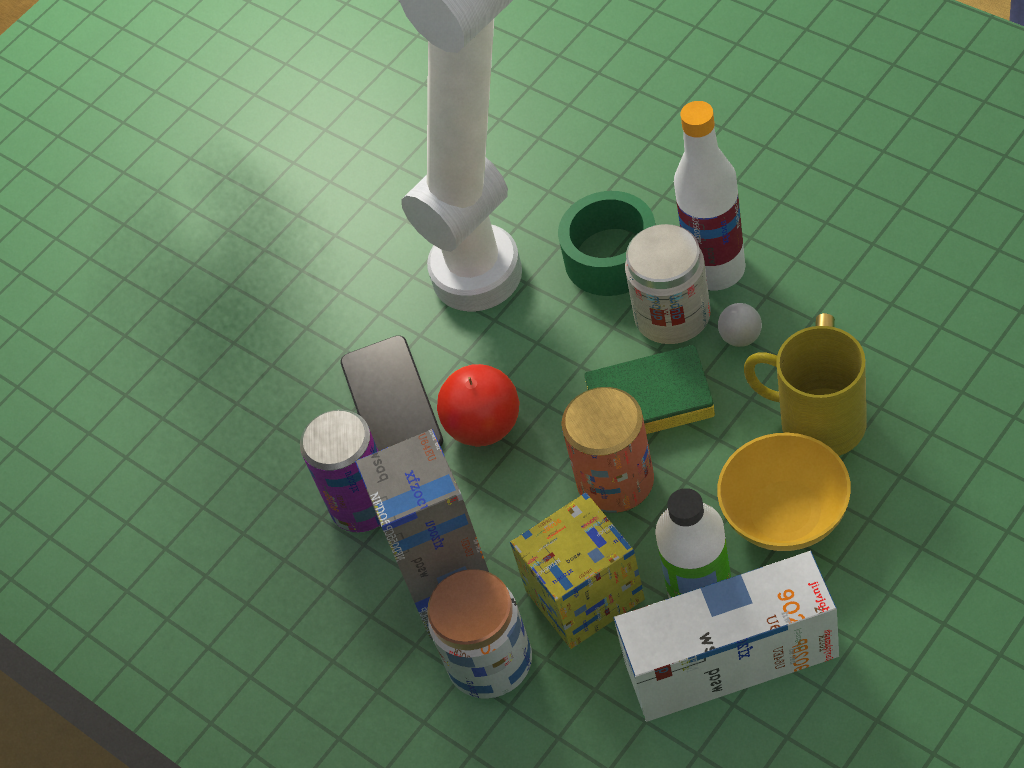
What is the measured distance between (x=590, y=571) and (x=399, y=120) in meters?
0.686

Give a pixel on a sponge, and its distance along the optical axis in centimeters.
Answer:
[661,387], 183.3 centimeters

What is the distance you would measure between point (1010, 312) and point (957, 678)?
0.396 metres

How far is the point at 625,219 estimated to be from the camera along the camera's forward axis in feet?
6.455

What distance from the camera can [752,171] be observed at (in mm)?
2000

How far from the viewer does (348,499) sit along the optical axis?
1770 mm

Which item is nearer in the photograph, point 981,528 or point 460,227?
point 981,528

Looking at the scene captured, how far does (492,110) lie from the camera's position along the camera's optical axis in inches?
83.10

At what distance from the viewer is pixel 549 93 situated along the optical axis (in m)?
2.111

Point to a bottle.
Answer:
(709,198)

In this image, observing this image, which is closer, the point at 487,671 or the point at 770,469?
the point at 487,671

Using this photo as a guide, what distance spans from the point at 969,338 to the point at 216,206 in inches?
32.44

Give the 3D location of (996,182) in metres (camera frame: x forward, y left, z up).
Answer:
(1.939, -0.494, 0.205)

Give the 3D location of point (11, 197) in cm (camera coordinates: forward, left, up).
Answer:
(215.6, 56.7, 21.1)

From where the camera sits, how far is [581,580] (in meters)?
1.649

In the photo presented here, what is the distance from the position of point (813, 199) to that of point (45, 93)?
918 millimetres

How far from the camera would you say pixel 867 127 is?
6.590ft

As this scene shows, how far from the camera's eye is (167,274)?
2052 millimetres

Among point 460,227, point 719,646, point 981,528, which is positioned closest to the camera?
point 719,646
